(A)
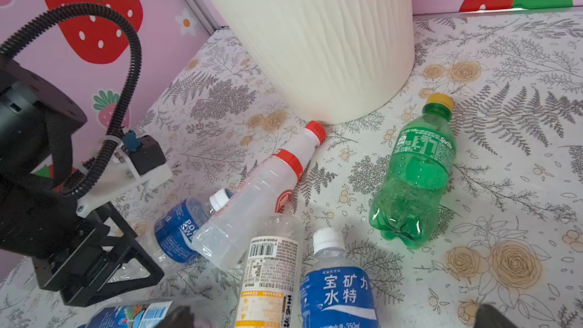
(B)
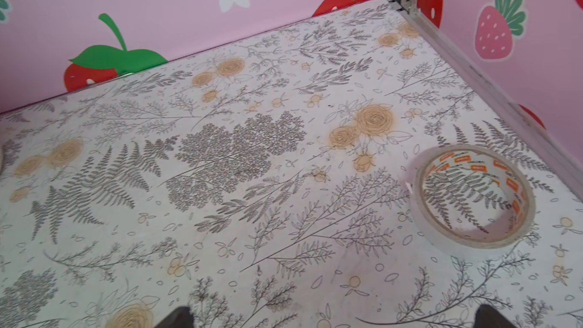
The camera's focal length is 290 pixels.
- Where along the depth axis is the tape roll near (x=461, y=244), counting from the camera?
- 8.1 in
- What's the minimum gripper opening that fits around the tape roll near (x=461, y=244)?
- 3.7 in
